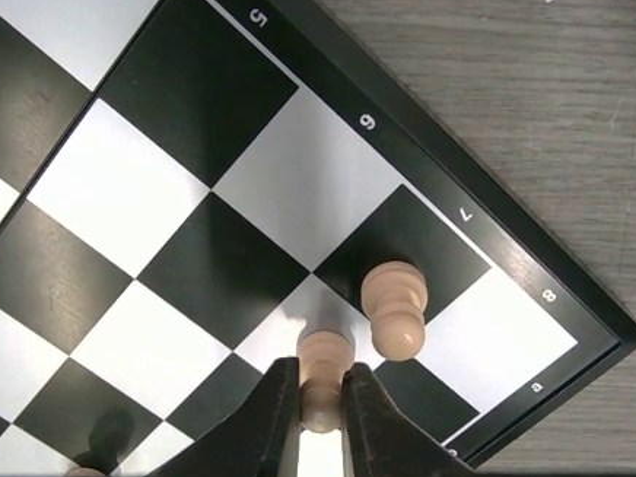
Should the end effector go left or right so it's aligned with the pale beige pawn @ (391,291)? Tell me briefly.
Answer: Right, as far as I can tell.
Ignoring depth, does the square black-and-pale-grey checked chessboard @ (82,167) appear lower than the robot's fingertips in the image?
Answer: No.
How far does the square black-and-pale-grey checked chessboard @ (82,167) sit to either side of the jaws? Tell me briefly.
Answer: Estimate: 0.054 metres left.
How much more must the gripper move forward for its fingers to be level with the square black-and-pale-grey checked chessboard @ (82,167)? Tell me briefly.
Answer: Something like 0.034 metres.
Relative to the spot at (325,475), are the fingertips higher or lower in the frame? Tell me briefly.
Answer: The fingertips are higher in the frame.
